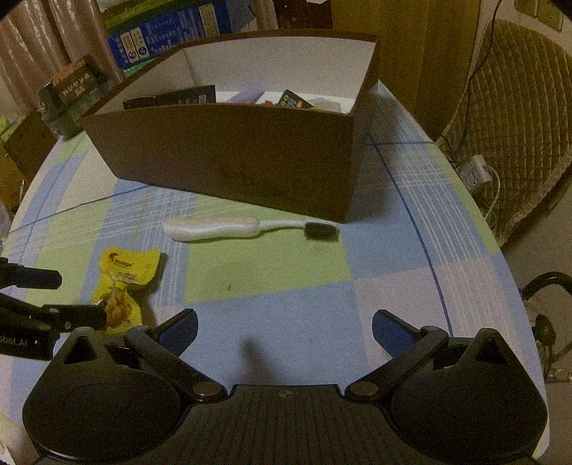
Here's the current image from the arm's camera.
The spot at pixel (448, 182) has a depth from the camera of 10.3 in.
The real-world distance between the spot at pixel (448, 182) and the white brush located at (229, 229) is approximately 9.8 in.
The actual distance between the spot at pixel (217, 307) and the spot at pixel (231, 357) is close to 1.7 in.
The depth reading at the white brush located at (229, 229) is 9.6 in.
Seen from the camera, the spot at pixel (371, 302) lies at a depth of 8.0 in.
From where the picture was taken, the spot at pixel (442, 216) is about 9.3 in away.
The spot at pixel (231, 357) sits 7.6 in from the camera.
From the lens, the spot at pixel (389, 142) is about 12.0 in away.
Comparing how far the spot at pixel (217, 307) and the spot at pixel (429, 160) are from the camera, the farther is the spot at pixel (429, 160).
